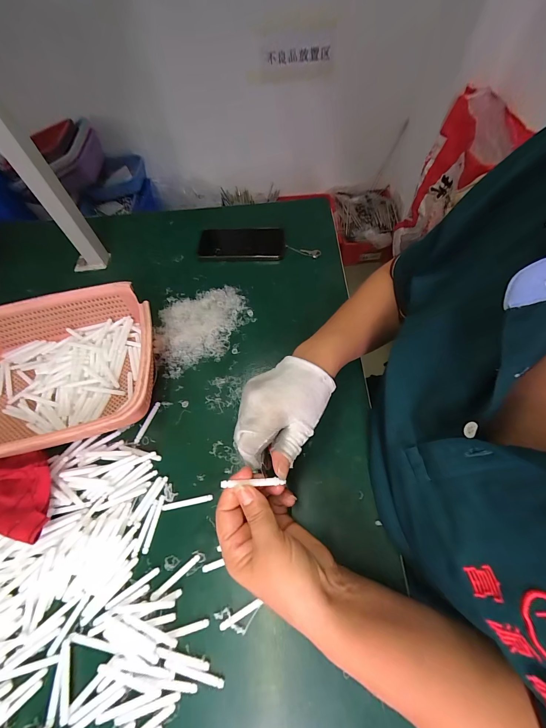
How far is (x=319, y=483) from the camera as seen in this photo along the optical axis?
344 millimetres

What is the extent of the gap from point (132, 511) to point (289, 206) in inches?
22.79

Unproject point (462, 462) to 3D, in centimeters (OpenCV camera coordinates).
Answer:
(12.0, 6.2, 18.1)

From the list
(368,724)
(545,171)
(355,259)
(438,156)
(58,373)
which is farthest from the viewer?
(355,259)

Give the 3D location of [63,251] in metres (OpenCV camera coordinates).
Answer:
(-0.441, -0.238, 0.605)

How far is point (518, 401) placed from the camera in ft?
0.55

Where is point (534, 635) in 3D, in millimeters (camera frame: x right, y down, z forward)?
(137, 142, 150)

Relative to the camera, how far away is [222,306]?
46.4cm

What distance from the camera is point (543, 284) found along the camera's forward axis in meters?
0.14

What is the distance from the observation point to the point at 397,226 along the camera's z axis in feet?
4.47

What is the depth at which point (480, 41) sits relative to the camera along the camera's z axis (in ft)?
2.84

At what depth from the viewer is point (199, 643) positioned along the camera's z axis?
11.02 inches

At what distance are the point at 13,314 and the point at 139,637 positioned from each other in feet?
1.42

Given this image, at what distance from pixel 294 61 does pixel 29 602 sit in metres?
1.76

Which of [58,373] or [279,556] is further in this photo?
[58,373]

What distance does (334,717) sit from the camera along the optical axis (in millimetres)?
257

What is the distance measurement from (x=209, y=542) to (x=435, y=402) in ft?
0.91

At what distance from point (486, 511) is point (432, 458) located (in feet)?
0.13

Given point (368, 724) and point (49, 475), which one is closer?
point (368, 724)

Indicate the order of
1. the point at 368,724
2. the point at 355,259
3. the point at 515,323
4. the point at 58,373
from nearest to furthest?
the point at 515,323, the point at 368,724, the point at 58,373, the point at 355,259

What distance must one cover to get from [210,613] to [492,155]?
1507 millimetres

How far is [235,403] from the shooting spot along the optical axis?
1.304 ft

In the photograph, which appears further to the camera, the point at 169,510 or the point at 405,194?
the point at 405,194
